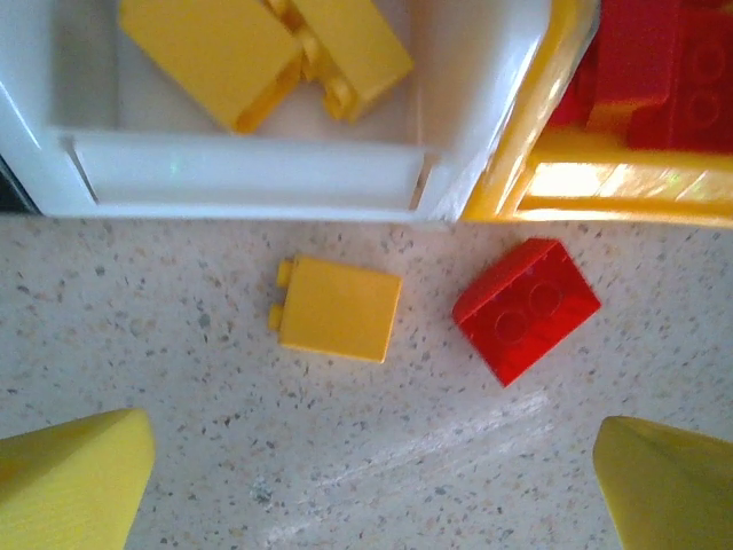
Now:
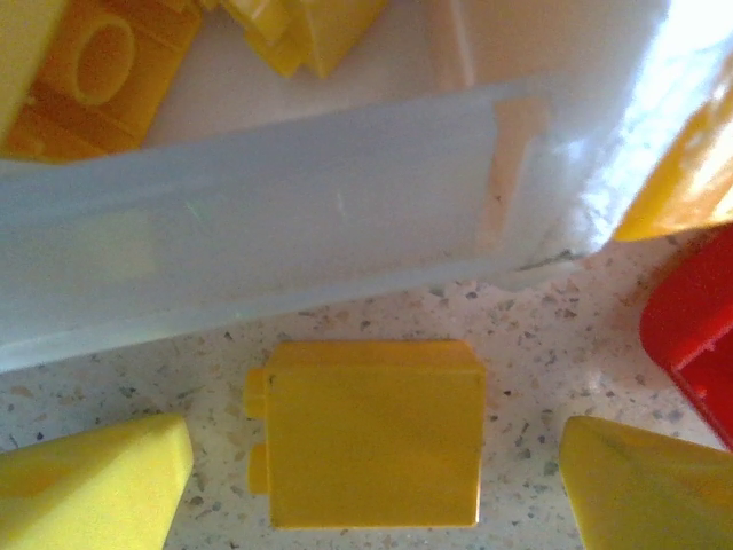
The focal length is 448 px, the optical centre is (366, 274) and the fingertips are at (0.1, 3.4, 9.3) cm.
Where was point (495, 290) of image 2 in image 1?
[414, 250]
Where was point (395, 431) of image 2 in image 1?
[353, 301]
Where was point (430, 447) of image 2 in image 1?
[368, 312]
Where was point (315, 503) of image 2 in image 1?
[305, 333]
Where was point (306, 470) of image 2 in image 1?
[304, 314]
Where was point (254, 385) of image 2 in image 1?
[285, 267]
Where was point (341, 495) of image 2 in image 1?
[320, 331]
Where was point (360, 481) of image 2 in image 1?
[330, 325]
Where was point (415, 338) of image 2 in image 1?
[367, 267]
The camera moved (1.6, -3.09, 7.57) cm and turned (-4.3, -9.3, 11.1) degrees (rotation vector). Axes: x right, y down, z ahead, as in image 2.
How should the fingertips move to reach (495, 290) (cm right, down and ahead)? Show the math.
In image 1: (414, 250)
Lens distortion: small
Corrected for the turn = (414, 250) rotated by (4.3, 9.3, -11.1) degrees = (481, 199)
Parallax in y = 199 − 290 = -91 px
Pixels from centre = 199 − 274 = -75 px
Depth = (focal length × move down − pixels from centre × move ahead) ÷ parallax = (448 × (-3.09) − (-75) × 7.57) ÷ (-91) = (-1384.32 − (-567.75)) ÷ (-91) = -816.57 ÷ (-91) = 9.0 cm
Right of the camera = (x − centre x) × depth ÷ focal length = (495 − 366) × 9.0 ÷ 448 = 2.6 cm
Down from the camera = (y − centre y) × depth ÷ focal length = (290 − 274) × 9.0 ÷ 448 = 0.3 cm
From the fingertips = (right, down, depth) − fingertips = (2.6, 0.3, 9.0) − (0.1, 3.4, 9.3) = (2.5, -3.1, -0.3) cm
Is that point where the fingertips would close? no
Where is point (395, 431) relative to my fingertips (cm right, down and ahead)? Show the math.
In image 1: (353, 301)
Lens distortion: small
Corrected for the turn = (353, 301) rotated by (4.3, 9.3, -11.1) degrees = (428, 263)
Parallax in y = 263 − 431 = -168 px
Pixels from centre = 263 − 274 = -11 px
Depth = (focal length × move down − pixels from centre × move ahead) ÷ parallax = (448 × (-3.09) − (-11) × 7.57) ÷ (-168) = (-1384.32 − (-83.27)) ÷ (-168) = -1301.05 ÷ (-168) = 7.7 cm
Right of the camera = (x − centre x) × depth ÷ focal length = (395 − 366) × 7.7 ÷ 448 = 0.5 cm
Down from the camera = (y − centre y) × depth ÷ focal length = (431 − 274) × 7.7 ÷ 448 = 2.7 cm
From the fingertips = (right, down, depth) − fingertips = (0.5, 2.7, 7.7) − (0.1, 3.4, 9.3) = (0.4, -0.7, -1.6) cm
Is that point where the fingertips would close? maybe
